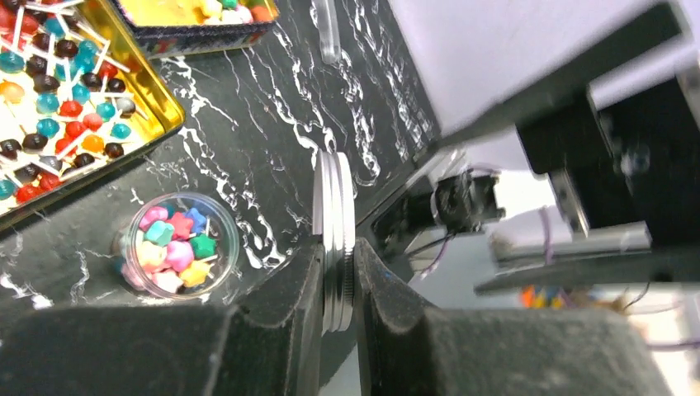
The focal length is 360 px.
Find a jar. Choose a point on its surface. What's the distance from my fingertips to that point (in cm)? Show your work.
Where the fingertips would meet: pixel (337, 244), depth ≈ 14.9 cm
Jar: pixel (176, 202), depth ≈ 29.4 cm
Forward = object depth - fingertip depth = 29.4 - 14.9 = 14.5 cm
Right of the fingertips ≈ -13.6 cm
Down from the fingertips ≈ -1.7 cm
Distance = sqrt(forward^2 + right^2 + down^2) = sqrt(14.5^2 + (-13.6)^2 + (-1.7)^2) = 20.0 cm
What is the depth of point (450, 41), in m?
0.70
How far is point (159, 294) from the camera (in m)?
0.28
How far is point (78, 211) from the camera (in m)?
0.28
